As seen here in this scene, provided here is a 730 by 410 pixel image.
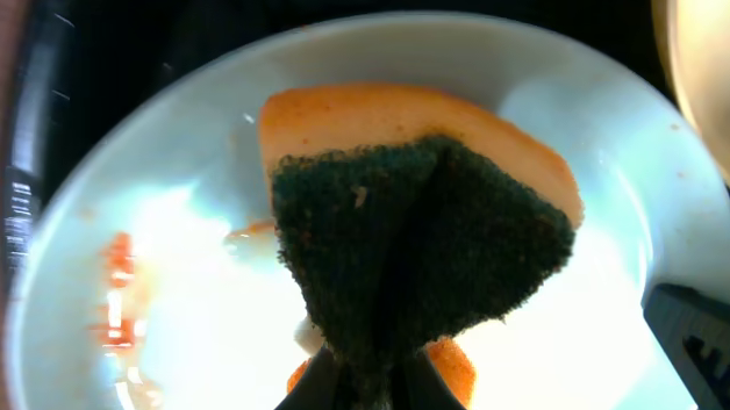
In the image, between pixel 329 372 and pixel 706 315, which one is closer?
pixel 329 372

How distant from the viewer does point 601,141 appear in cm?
8.6

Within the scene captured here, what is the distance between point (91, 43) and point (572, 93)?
0.103m

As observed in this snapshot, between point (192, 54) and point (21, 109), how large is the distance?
4.1cm

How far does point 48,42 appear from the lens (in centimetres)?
8.1

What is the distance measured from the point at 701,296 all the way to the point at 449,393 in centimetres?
8.6

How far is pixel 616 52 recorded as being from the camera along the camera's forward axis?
87mm

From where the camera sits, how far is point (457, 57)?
0.243 ft

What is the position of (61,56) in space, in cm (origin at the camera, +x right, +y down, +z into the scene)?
(-6.6, -3.2, 8.2)

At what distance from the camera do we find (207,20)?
3.22 inches

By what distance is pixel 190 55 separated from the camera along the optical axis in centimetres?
8.3

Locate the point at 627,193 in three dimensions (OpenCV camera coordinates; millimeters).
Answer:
(66, -3, 93)

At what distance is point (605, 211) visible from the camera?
0.097 metres

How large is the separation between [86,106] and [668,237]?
146mm

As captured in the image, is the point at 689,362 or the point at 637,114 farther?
the point at 689,362

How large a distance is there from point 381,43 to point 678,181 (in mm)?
76

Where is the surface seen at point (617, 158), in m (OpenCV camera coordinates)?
(0.060, -0.011, 0.088)

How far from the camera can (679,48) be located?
84mm

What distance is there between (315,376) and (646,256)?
3.77 inches

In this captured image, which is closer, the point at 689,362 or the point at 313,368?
the point at 313,368

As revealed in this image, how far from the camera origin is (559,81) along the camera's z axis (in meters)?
0.078
